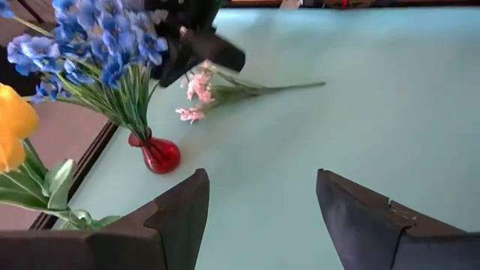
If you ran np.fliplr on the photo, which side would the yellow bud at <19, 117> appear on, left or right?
right
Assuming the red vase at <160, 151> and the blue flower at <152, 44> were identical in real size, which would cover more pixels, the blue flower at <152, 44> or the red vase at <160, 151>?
the blue flower
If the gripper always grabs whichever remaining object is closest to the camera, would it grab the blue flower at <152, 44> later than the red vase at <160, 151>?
no
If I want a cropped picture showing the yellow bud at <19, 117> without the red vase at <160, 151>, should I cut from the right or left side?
right
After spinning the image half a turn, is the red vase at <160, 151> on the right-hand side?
yes
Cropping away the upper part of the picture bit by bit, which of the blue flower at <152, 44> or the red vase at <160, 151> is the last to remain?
the red vase
